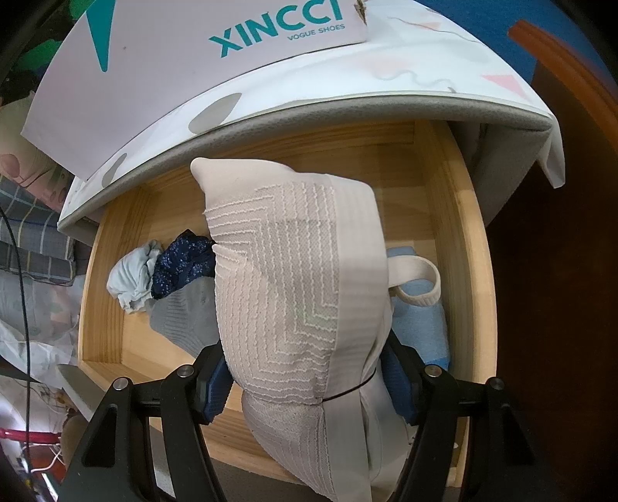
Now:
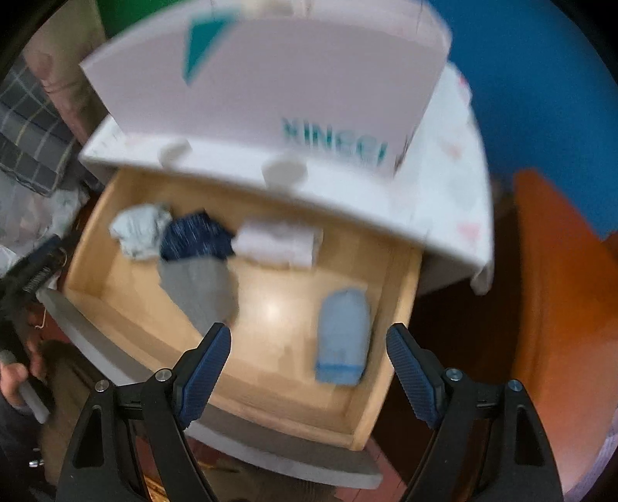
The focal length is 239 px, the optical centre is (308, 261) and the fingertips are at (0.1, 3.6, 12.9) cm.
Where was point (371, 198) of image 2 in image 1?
[344, 79]
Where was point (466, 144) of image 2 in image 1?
[438, 21]
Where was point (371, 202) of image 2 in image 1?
[346, 84]
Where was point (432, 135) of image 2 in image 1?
[391, 17]
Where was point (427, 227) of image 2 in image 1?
[445, 85]
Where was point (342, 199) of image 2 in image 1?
[299, 98]
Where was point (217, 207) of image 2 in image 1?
[199, 220]
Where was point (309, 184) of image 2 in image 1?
[249, 103]
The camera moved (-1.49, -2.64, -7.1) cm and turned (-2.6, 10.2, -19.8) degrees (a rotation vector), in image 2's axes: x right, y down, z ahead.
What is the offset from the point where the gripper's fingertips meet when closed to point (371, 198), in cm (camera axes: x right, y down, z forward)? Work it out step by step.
Match in image 1: (344, 79)
Lens distortion: too large to triangulate
Depth ~ 13.9 cm
Right of the camera ~ 3.9 cm
Down from the camera ~ -3.9 cm
From the fingertips = (right, down, depth) - fingertips = (3.9, -3.9, 13.9) - (0.1, 3.6, 12.9) = (3.8, -7.5, 1.0) cm
Between the fingers? no
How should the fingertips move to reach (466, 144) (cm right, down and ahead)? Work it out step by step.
Match in image 1: (438, 21)
Lens distortion: too large to triangulate
Depth ~ 16.1 cm
Right of the camera ~ 14.3 cm
Down from the camera ~ -10.6 cm
From the fingertips = (right, down, depth) - fingertips = (14.3, -10.6, 16.1) - (0.1, 3.6, 12.9) = (14.2, -14.2, 3.2) cm
Between the fingers? no
